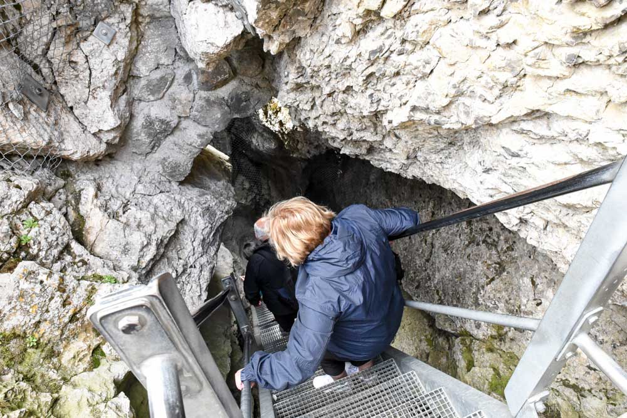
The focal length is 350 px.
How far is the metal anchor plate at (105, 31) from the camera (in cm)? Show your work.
Opposite edges: (95, 26), (113, 39)
Actual size ≈ 20.6 cm
Apparent size = √((113 − 95)² + (39 − 26)²) = 22 px
Distance from the camera = focal length × actual size / apparent size = 350 × 20.6 / 22 = 327.7 cm
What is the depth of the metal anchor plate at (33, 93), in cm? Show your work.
Opposite edges: (22, 80), (49, 103)
Actual size ≈ 32.3 cm
Apparent size = √((49 − 22)² + (103 − 80)²) = 35 px
Distance from the camera = focal length × actual size / apparent size = 350 × 32.3 / 35 = 323.0 cm
